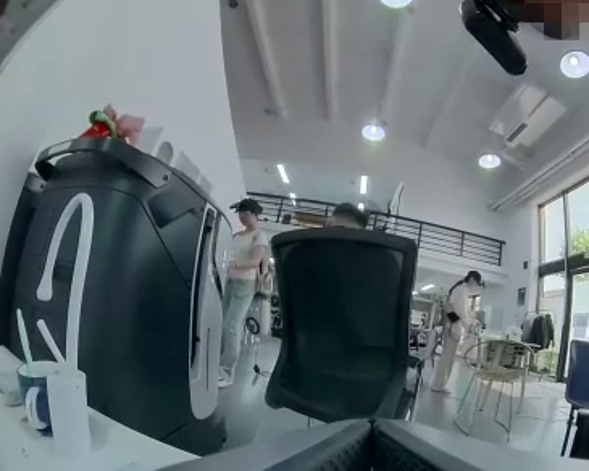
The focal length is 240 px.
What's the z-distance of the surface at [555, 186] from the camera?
3.88 metres
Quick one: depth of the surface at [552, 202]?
4.27 metres
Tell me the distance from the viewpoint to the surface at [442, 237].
6.04 metres
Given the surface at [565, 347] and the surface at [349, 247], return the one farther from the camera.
The surface at [565, 347]
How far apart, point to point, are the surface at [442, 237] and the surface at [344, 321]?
6.60 metres
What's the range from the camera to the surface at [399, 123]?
6.21 metres
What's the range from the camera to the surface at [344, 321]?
0.72 metres
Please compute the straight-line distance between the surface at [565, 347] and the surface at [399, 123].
7.01 metres
